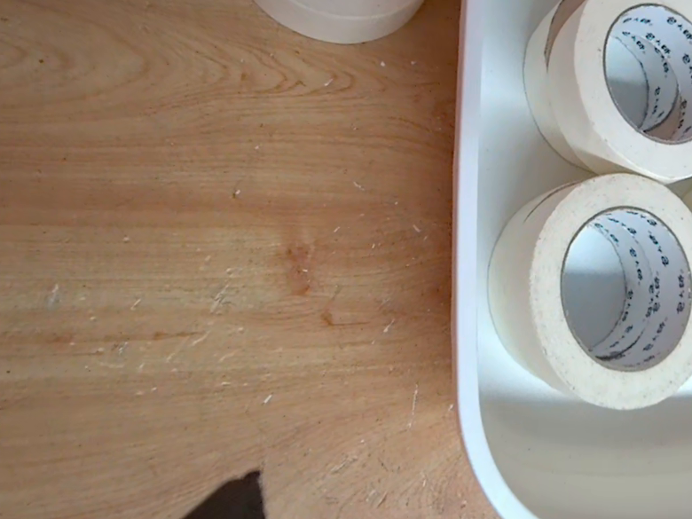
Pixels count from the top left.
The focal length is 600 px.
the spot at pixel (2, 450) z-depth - 33.0 centimetres
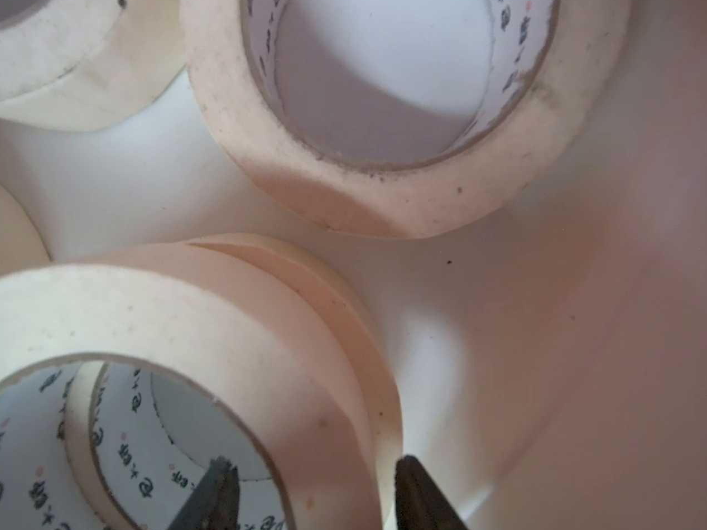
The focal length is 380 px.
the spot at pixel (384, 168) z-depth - 10.4 centimetres
